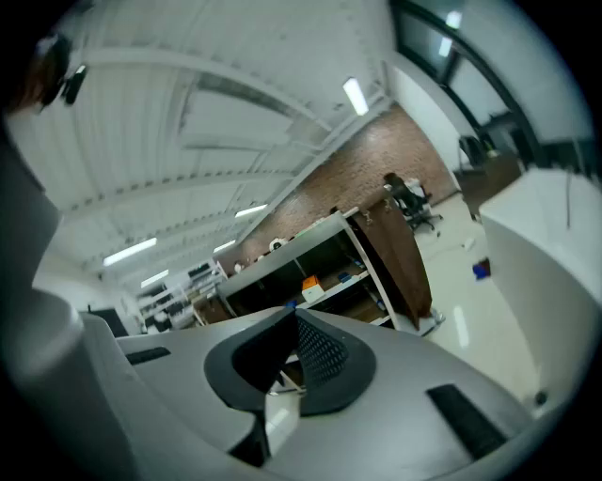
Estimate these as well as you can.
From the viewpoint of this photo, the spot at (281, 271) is 43.0 inches away.
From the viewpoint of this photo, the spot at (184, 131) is 38.2 inches away.
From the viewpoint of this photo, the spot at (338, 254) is 40.9 inches away.
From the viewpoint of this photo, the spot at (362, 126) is 109.8 inches away.
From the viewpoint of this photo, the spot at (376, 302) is 30.9 inches away.
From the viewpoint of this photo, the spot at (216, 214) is 146.9 inches away.
